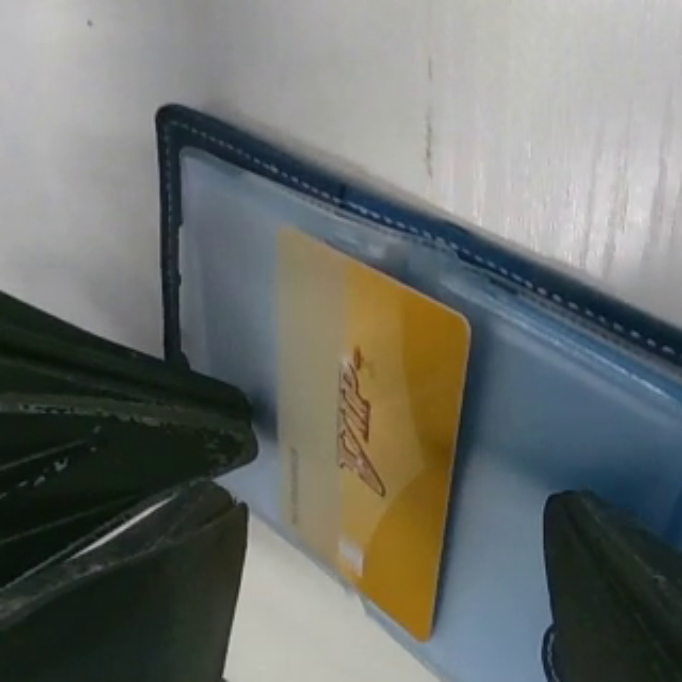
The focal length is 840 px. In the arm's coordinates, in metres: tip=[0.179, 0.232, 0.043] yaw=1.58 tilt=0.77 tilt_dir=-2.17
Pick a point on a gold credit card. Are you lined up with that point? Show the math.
Gold credit card: at (371, 350)
Where the gripper would land if lowered straight down: (475, 446)
Gap right in the image ~ -0.024 m
Gap up in the image ~ 0.015 m
Image right, in the arm's axes = (cos(yaw), sin(yaw)) = (cos(1.58), sin(1.58)) = (-0.009, 1.000)
Image up, in the arm's axes = (-sin(yaw), cos(yaw)) = (-1.000, -0.009)
Move = gap right * image right + gap up * image up = -0.024 * (-0.009, 1.000) + 0.015 * (-1.000, -0.009) = (-0.015, -0.024) m
New position = tip + move = (0.179, 0.232) + (-0.015, -0.024) = (0.164, 0.208) m
Distance to move = sqrt((-0.015)**2 + (-0.024)**2) = 0.028 m
Lined up (within 0.02 m)? 0.028 >= 0.02, so no
